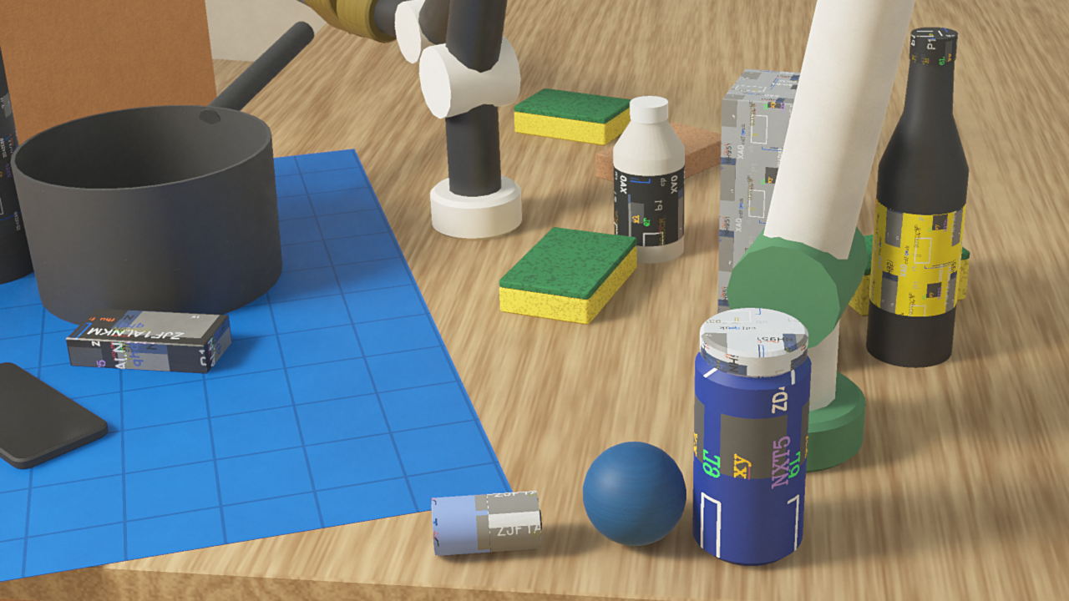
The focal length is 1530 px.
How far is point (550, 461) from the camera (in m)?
0.97
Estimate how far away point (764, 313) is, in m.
0.84
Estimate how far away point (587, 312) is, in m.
1.14
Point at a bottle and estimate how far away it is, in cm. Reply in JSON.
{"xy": [919, 214], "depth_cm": 102.1}
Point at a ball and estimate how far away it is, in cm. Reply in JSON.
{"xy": [634, 493], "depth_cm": 84.9}
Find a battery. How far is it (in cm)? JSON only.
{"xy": [486, 523], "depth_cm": 86.3}
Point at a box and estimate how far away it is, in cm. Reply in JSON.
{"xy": [149, 340], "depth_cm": 109.2}
